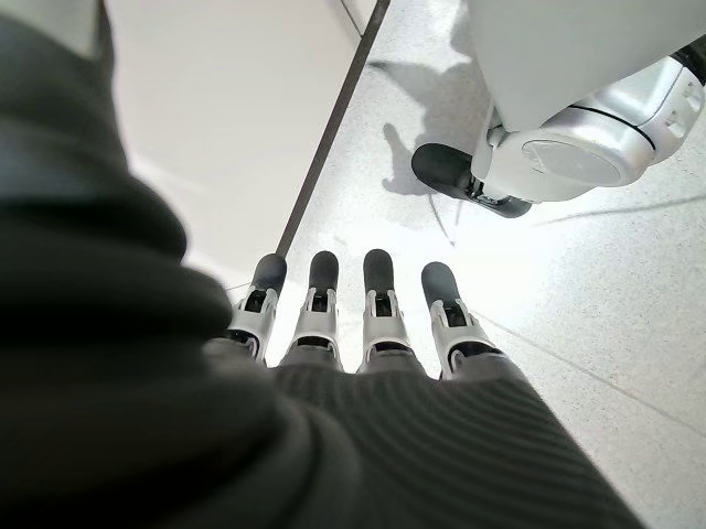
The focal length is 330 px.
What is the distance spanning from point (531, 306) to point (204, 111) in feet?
1.651

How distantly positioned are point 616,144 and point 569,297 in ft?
1.304

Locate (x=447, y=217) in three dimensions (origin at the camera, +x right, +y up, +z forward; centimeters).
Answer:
(19.4, 7.7, 51.7)

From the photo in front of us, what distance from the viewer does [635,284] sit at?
445 millimetres

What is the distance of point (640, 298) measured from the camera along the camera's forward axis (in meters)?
0.445

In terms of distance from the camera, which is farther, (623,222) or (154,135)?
(623,222)

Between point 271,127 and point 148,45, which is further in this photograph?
point 271,127

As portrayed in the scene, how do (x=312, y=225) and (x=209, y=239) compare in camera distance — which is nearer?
(x=209, y=239)

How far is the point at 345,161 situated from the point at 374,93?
0.114m

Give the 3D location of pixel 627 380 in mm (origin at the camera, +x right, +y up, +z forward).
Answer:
(433, -164, 461)

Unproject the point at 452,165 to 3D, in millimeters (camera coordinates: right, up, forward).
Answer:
(180, 142, 461)

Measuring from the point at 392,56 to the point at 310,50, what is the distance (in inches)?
8.30

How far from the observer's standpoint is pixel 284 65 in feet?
1.107

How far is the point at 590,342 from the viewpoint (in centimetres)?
47.2

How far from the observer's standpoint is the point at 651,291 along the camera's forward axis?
0.440 m

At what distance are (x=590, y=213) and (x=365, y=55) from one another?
0.393 metres

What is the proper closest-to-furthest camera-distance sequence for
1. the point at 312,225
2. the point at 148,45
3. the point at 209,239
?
the point at 148,45
the point at 209,239
the point at 312,225

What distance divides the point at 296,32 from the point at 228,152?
0.139 meters

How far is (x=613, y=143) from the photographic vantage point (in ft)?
0.514

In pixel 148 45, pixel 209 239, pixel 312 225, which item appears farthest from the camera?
pixel 312 225

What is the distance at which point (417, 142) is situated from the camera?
518 mm

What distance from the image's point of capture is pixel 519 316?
0.499 metres

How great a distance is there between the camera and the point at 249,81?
30.8cm
